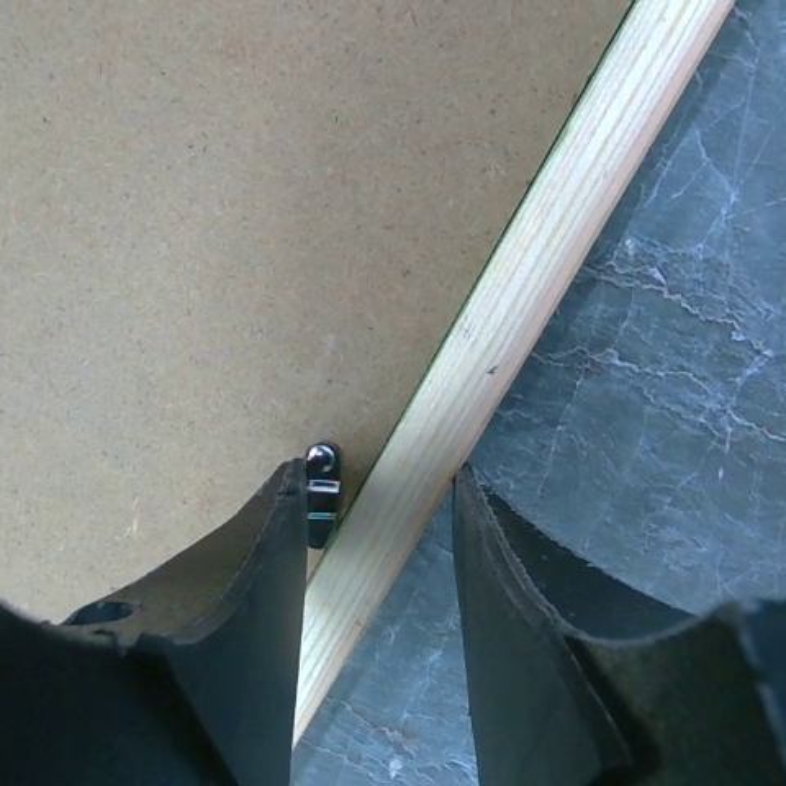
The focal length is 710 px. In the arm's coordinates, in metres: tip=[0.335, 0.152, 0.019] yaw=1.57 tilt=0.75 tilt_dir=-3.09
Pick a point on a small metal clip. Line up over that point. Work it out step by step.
Small metal clip: pixel (323, 454)
Going straight down, the gripper lands at: (383, 476)
Gap right in the image ≈ -0.013 m
Gap up in the image ≈ 0.004 m
Image right, in the arm's axes = (cos(yaw), sin(yaw)) = (cos(1.57), sin(1.57)) = (0.001, 1.000)
Image up, in the arm's axes = (-sin(yaw), cos(yaw)) = (-1.000, 0.001)
Move = gap right × image right + gap up × image up = -0.013 × (0.001, 1.000) + 0.004 × (-1.000, 0.001) = (-0.004, -0.013) m
New position = tip + move = (0.335, 0.152) + (-0.004, -0.013) = (0.331, 0.139) m
Distance to move = √((-0.004)² + (-0.013)²) = 0.014 m
Lined up before moving (within 0.02 m)? 0.014 < 0.02, so yes
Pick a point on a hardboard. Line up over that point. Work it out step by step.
Hardboard: pixel (100, 228)
Going straight down, the gripper lands at: (383, 476)
Gap right in the image ≈ -0.059 m
Gap up in the image ≈ 0.052 m
Image right, in the arm's axes = (cos(yaw), sin(yaw)) = (cos(1.57), sin(1.57)) = (0.001, 1.000)
Image up, in the arm's axes = (-sin(yaw), cos(yaw)) = (-1.000, 0.001)
Move = gap right × image right + gap up × image up = -0.059 × (0.001, 1.000) + 0.052 × (-1.000, 0.001) = (-0.052, -0.059) m
New position = tip + move = (0.335, 0.152) + (-0.052, -0.059) = (0.283, 0.093) m
Distance to move = √((-0.052)² + (-0.059)²) = 0.079 m
Lined up before moving (within 0.02 m)? 0.079 ≥ 0.02, so no
